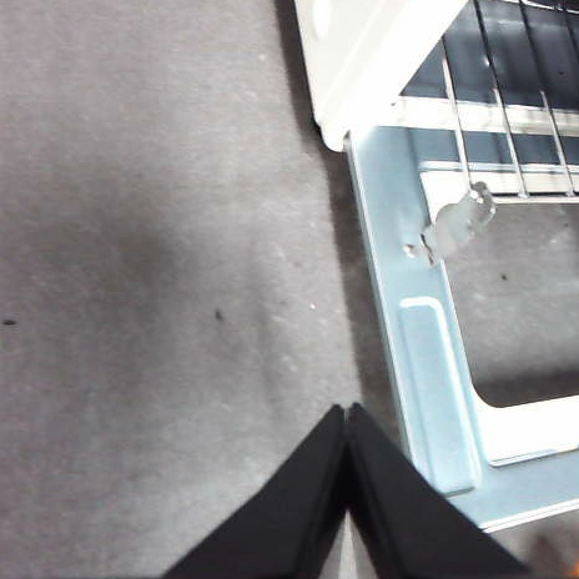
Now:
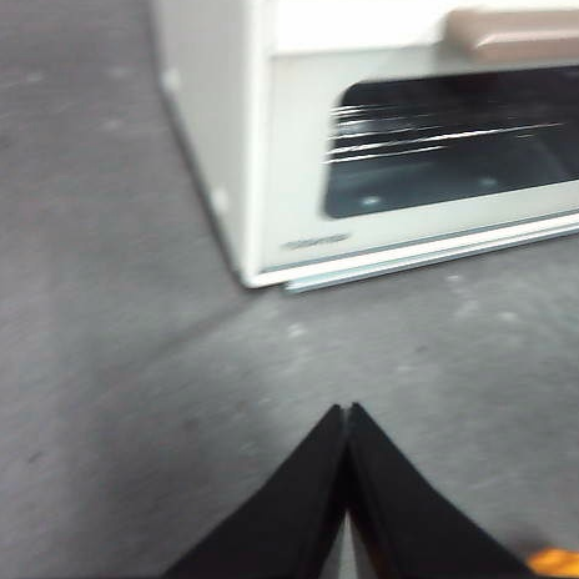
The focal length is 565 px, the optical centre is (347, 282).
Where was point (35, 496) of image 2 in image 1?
[15, 373]
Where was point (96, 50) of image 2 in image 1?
out of view
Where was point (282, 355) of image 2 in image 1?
[344, 248]
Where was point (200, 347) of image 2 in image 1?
[245, 215]
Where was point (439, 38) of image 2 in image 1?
out of view
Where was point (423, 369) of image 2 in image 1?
[502, 304]
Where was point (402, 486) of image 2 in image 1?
on the gripper
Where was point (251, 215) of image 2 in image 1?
[374, 61]
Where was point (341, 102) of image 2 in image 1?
out of view
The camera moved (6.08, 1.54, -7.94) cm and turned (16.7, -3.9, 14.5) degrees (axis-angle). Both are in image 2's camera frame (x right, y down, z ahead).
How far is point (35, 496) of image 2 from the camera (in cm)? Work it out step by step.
Match in image 1: (15, 373)
Lens distortion: small
Corrected for the turn = (15, 373) rotated by (-16.7, 3.9, -14.5) degrees = (87, 633)
Disparity in y = 633 - 496 = 137 px
Pixels from centre = 633 - 282 = 351 px
Depth = (focal length × move down - pixels from centre × move ahead) / disparity = (565 × 1.54 - 351 × (-7.94)) / 137 = (870.1 - (-2786.94)) / 137 = 3657.04 / 137 = 26.7 cm
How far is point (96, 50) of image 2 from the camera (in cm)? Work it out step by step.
Match in image 1: out of view, so can't triangulate
Depth by eye ≈ 50.3 cm
